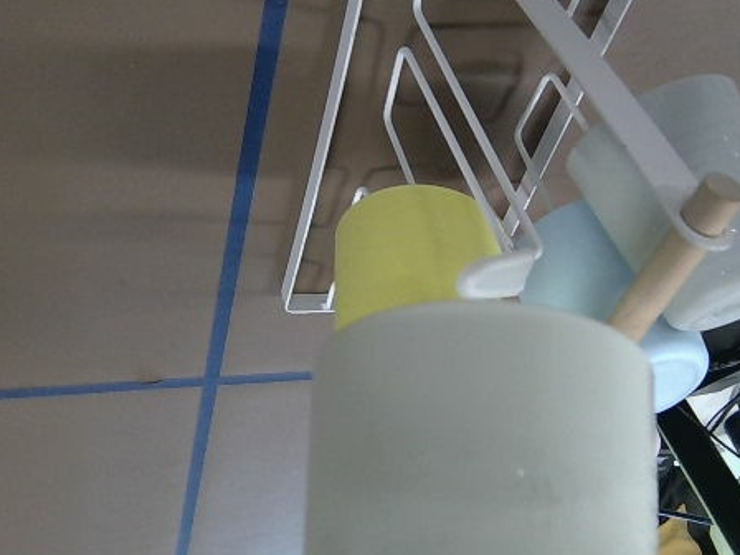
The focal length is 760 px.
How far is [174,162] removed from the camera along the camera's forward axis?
37.6cm

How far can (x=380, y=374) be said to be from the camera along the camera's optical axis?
0.127 metres

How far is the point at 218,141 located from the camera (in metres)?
0.373

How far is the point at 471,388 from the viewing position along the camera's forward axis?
0.120 m

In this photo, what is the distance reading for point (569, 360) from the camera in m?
0.123

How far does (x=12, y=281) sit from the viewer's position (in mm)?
411

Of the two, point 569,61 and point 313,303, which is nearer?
point 569,61

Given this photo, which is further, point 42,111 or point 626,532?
point 42,111

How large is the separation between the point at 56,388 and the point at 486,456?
0.428 meters

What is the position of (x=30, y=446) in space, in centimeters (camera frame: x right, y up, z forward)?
(-22.6, -11.3, 52.5)

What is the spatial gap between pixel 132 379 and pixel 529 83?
0.305 m

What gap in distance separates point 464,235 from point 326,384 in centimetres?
15.8

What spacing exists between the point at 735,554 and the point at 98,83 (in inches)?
26.45

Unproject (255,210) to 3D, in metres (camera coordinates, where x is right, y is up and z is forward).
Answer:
(-0.062, 0.036, 0.413)

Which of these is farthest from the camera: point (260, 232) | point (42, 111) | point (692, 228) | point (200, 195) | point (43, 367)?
point (43, 367)

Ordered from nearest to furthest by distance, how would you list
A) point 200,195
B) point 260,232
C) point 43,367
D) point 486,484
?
point 486,484, point 200,195, point 260,232, point 43,367

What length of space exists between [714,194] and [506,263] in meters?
0.064

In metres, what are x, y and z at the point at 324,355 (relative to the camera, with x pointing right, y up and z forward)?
(-0.009, -0.015, 0.146)

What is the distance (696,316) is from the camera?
0.286 meters

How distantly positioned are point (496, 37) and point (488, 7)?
0.017 metres

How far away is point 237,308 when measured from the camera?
1.539 feet

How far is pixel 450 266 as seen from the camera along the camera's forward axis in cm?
27.8

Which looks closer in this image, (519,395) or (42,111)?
(519,395)
